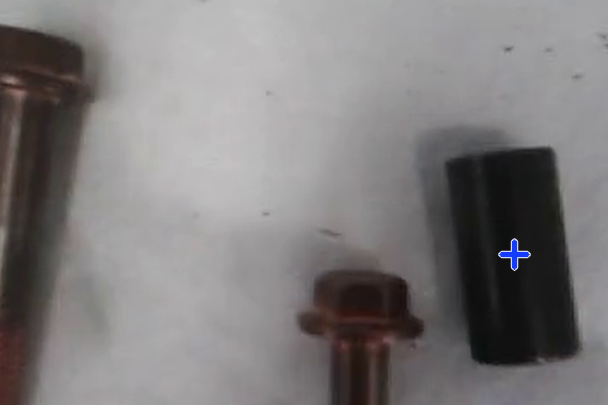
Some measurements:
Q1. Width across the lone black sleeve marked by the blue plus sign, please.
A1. 0.7 inches

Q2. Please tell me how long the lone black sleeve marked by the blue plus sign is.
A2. 1.3 inches

